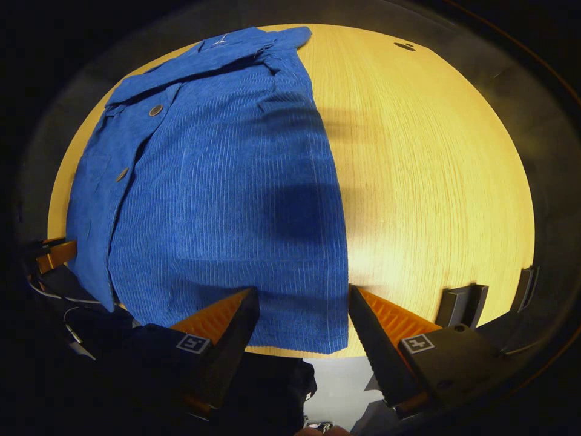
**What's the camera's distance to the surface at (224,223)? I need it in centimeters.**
12.9 cm

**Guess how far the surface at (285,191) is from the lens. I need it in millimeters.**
130 mm

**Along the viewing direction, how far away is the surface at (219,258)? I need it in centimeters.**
12.6 cm

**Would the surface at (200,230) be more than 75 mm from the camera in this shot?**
Yes

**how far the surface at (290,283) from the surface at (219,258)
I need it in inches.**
2.1 in

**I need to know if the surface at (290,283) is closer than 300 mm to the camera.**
Yes

